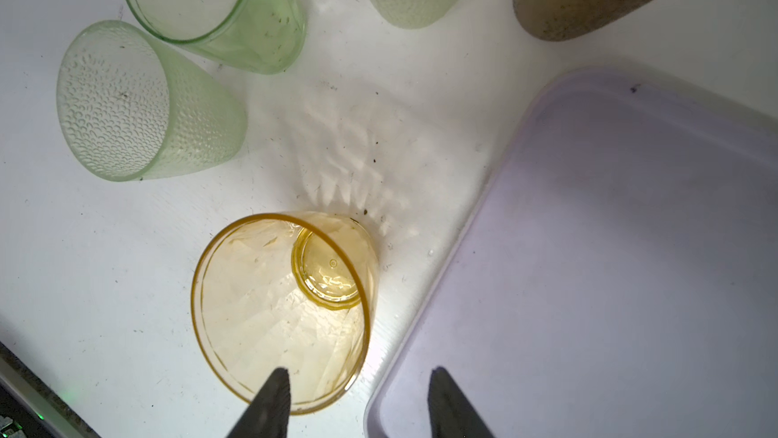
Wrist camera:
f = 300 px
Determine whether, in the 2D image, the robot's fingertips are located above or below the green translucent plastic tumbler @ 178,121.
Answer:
below
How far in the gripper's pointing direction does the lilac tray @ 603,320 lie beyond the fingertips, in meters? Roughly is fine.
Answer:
0.07 meters
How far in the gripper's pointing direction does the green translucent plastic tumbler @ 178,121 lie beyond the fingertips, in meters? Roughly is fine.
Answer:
0.09 meters
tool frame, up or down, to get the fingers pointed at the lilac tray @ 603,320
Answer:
down
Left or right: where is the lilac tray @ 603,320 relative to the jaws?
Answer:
right
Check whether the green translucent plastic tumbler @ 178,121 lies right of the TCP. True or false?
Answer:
false
